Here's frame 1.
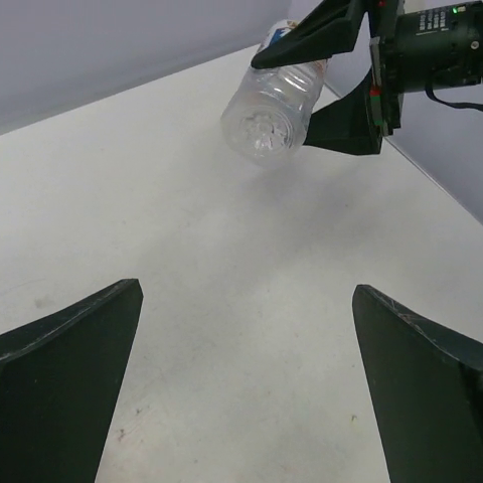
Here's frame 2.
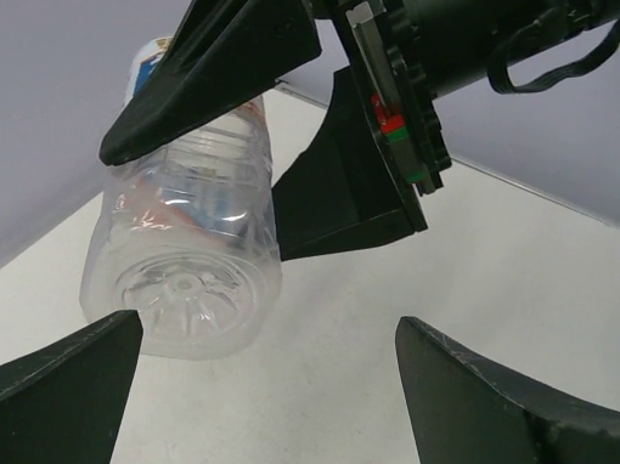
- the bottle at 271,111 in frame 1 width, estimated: 2.2 inches.
